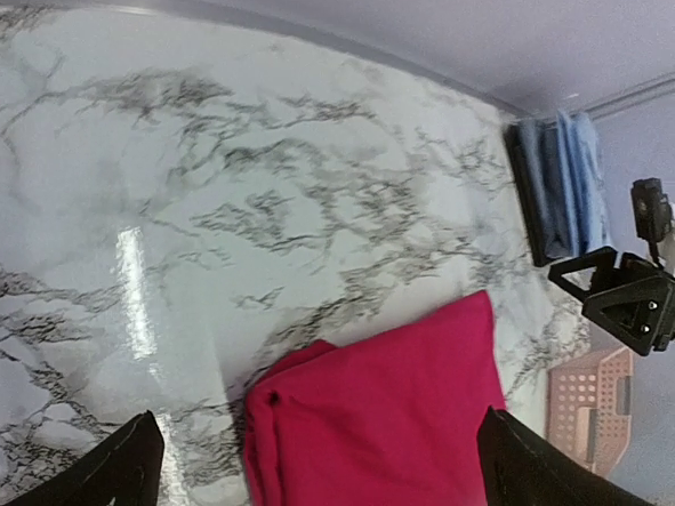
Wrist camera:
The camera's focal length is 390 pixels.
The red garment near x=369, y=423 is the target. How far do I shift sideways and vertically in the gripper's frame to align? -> right: 35 millimeters and down: 127 millimeters
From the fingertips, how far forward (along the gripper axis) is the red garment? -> around 105 millimeters
